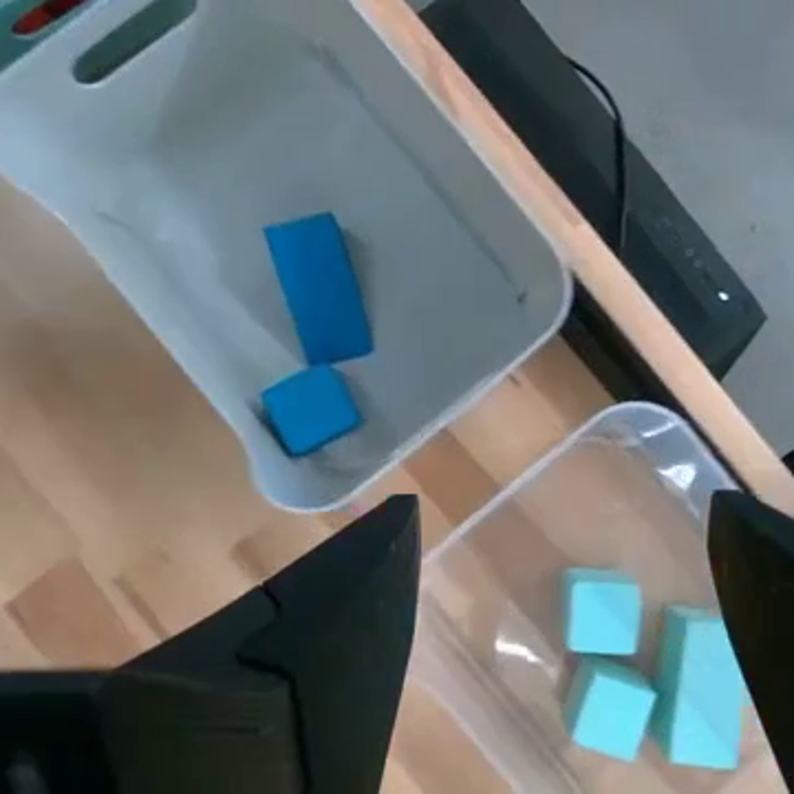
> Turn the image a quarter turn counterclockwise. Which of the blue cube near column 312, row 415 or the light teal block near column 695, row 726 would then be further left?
the blue cube
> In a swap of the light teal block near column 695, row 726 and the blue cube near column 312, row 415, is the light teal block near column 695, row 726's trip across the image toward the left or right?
left
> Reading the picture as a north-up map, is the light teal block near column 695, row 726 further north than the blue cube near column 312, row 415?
no
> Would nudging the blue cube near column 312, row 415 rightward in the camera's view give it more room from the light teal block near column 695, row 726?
no
